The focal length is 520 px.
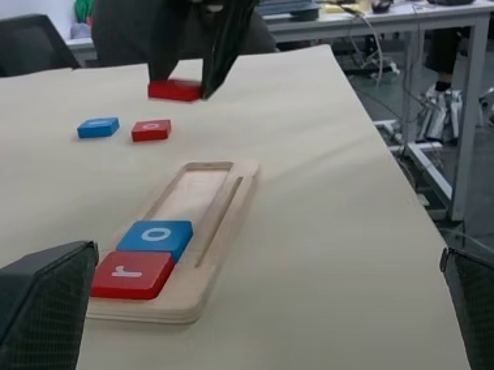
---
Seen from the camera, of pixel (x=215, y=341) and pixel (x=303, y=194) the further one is pixel (x=303, y=194).
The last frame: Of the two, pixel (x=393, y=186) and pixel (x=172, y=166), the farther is pixel (x=172, y=166).
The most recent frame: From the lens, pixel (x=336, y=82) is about 52.9 cm away.
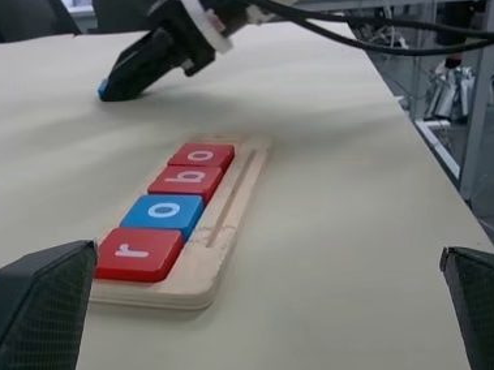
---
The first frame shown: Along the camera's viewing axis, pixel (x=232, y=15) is 30.0 cm out.
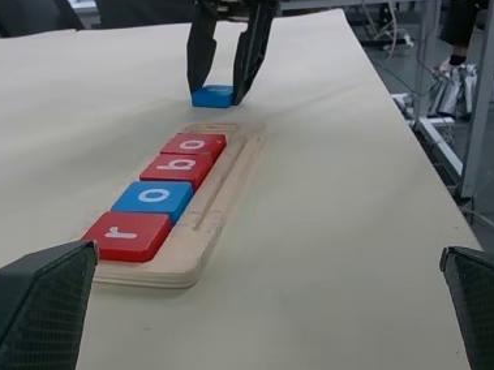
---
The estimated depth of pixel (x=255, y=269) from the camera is 19.5 cm.
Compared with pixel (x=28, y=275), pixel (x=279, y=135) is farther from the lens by 24.7 cm.
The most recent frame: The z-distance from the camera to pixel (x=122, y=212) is 21.7 cm.
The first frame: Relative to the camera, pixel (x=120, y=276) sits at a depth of 20.9 cm.
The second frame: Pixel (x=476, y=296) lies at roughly 8.8 cm from the camera.
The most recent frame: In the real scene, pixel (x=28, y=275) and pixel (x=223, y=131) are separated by 25.0 cm, point to point.
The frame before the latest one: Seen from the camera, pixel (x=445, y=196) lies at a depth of 24.4 cm.
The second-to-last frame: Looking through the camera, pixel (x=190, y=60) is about 40.3 cm away.
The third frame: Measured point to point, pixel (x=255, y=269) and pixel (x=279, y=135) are 14.1 cm apart.
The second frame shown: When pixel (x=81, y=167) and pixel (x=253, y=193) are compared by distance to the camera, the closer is pixel (x=253, y=193).
